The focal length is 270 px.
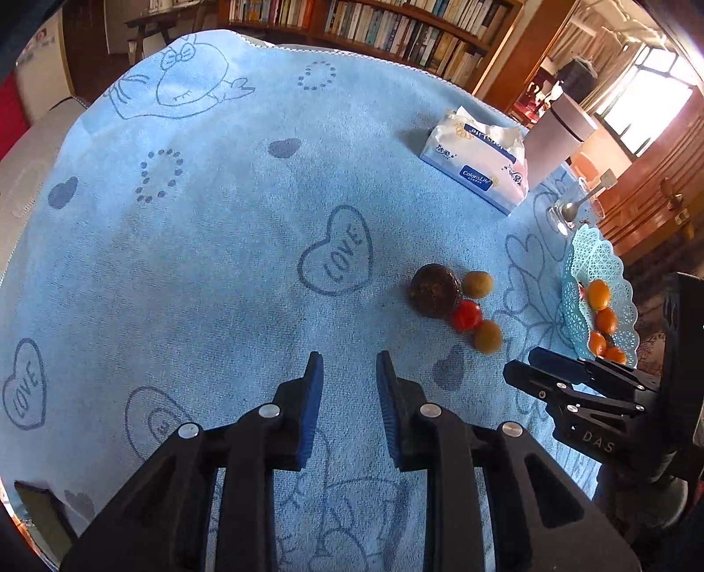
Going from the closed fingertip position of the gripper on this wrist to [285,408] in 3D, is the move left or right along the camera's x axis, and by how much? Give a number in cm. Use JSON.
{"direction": "left", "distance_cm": 2.0}

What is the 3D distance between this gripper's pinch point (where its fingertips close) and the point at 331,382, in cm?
5.1

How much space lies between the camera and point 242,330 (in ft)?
0.559

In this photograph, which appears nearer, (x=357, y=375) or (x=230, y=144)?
(x=357, y=375)

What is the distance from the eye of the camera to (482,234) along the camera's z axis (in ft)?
0.822

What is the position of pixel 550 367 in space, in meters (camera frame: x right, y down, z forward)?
(0.162, 0.062, 0.168)

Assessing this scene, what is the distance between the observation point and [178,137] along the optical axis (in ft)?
0.664

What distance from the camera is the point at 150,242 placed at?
0.556 ft

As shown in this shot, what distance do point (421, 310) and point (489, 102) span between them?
1312 millimetres

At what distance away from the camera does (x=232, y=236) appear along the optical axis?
19.1 centimetres

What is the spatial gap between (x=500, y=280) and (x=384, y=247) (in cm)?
12.5

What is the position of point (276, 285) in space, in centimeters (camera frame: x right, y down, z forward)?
(-5.1, -0.3, 18.7)

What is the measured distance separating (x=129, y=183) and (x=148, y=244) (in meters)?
0.073

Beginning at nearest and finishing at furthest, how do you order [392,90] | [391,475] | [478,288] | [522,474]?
1. [522,474]
2. [391,475]
3. [478,288]
4. [392,90]

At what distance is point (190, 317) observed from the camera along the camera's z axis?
0.164 metres

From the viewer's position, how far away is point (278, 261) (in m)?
0.194

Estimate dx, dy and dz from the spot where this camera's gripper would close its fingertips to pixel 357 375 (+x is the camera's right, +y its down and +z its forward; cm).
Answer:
(0.6, 2.4, 4.8)

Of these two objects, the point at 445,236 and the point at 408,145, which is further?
the point at 408,145

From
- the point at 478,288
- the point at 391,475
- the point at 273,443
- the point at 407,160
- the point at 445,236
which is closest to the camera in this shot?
the point at 273,443

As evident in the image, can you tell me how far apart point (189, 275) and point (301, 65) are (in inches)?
13.09

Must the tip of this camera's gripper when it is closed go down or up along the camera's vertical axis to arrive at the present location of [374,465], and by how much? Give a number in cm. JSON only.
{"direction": "down", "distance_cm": 8.5}

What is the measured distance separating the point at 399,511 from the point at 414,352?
12.4cm

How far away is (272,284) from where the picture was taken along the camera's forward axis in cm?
18.7

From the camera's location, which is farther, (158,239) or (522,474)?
(158,239)

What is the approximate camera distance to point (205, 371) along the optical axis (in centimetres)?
15.6

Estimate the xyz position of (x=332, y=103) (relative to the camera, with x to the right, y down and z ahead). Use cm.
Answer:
(-2.1, -22.9, 27.4)

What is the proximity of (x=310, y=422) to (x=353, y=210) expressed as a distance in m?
0.181
